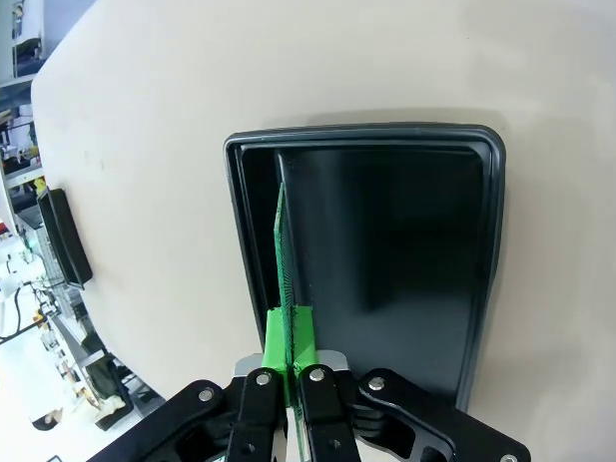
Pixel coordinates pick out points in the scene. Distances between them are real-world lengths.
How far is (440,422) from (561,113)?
12.2 centimetres

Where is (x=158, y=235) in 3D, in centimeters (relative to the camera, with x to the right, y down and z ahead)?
(-14.8, 0.4, 33.6)

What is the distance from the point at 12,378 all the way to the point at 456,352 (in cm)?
254.0

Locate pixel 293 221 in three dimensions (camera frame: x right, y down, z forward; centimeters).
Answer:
(-0.9, -0.6, 21.6)

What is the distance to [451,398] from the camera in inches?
7.35

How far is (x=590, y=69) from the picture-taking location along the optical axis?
0.325 ft

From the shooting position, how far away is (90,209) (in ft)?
1.467

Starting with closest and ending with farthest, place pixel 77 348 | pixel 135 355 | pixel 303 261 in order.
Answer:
pixel 303 261
pixel 135 355
pixel 77 348

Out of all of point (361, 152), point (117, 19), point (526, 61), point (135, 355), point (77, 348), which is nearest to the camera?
point (526, 61)

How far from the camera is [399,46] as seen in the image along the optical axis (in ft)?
0.477

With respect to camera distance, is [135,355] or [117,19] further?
[135,355]

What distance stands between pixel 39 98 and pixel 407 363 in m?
0.698

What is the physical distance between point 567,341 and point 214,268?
0.841ft

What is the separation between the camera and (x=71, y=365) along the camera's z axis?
71.70 inches

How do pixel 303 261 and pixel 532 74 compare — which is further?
pixel 303 261

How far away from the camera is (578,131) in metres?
0.111

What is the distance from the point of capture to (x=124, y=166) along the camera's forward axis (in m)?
0.337

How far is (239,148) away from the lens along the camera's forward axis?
0.610ft

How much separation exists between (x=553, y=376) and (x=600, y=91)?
0.455 feet

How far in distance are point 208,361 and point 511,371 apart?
0.308 meters

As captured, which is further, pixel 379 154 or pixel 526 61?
pixel 379 154

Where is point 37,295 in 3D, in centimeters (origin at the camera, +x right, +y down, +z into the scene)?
(-190.3, 44.5, 201.4)

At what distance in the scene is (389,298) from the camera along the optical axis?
0.632ft
